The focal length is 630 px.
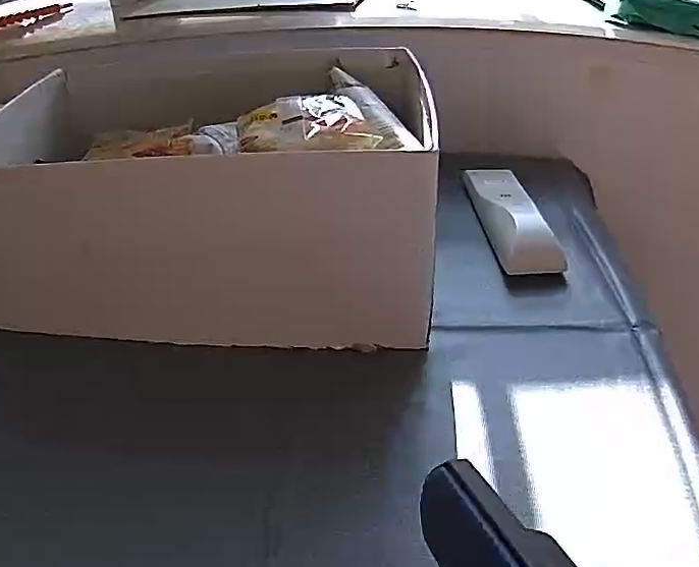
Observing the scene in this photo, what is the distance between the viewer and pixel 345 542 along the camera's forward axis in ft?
0.839

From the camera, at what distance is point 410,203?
1.005 feet

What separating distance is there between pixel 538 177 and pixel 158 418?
396mm

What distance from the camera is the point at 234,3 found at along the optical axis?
25.69 inches

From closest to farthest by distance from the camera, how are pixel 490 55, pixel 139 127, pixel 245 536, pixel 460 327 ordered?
pixel 245 536 → pixel 460 327 → pixel 139 127 → pixel 490 55

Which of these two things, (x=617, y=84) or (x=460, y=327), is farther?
(x=617, y=84)

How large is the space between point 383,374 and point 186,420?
0.109m

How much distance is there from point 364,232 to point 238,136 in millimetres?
122

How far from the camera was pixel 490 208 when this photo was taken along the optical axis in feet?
1.505

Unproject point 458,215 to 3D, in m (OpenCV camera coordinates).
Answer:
(0.086, -0.052, 0.486)

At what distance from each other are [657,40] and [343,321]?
0.442m

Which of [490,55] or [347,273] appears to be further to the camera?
[490,55]

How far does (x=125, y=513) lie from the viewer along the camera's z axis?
10.23 inches

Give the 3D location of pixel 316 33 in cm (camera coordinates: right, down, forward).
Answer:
(-2.0, -22.3, 53.5)

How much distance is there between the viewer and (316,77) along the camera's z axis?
47.0 cm

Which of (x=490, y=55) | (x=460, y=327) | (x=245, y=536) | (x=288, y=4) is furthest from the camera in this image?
(x=288, y=4)

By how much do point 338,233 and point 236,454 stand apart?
12.0 cm

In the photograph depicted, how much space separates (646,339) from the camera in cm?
36.5

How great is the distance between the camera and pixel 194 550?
0.812 feet

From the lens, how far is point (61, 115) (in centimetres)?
46.9

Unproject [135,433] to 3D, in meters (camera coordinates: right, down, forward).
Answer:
(-0.107, 0.077, 0.301)

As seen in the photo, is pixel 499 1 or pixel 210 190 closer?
pixel 210 190

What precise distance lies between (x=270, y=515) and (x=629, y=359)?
22.7cm
